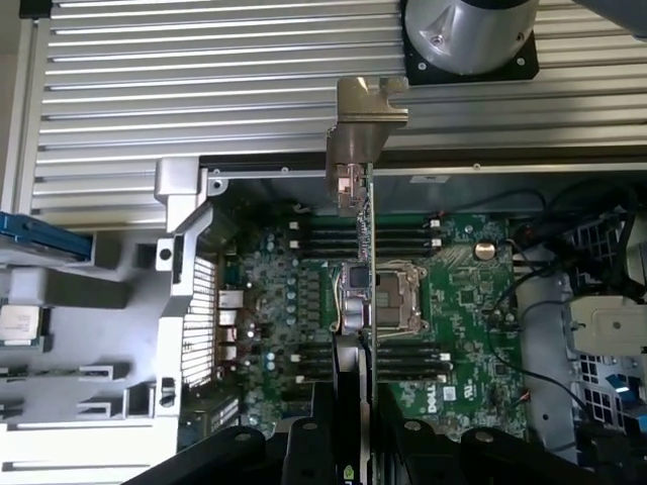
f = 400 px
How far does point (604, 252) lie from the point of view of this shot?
Approximately 37 centimeters.
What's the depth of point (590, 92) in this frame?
Approximately 47 centimeters.
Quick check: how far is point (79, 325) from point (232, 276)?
Approximately 18 centimeters.
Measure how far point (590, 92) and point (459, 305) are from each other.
Approximately 31 centimeters.
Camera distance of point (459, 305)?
Approximately 41 centimeters.
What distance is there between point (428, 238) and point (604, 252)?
Approximately 16 centimeters.
